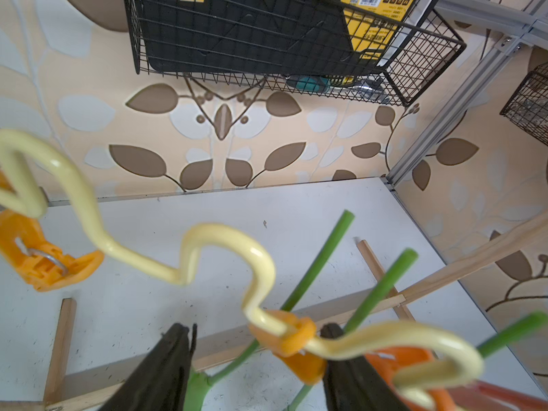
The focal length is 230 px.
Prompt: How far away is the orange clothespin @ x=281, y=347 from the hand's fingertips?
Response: 2.7cm

